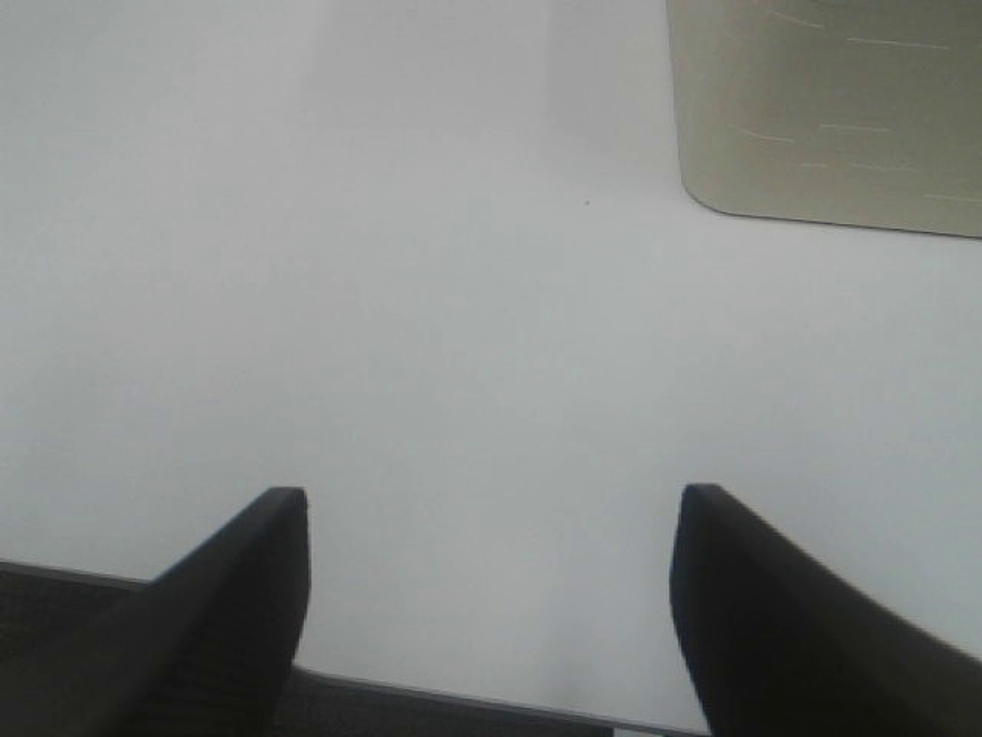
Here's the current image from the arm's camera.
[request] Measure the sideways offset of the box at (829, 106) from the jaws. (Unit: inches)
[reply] 6.8 inches right.
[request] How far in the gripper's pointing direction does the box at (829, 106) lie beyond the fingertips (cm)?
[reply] 29.4 centimeters.
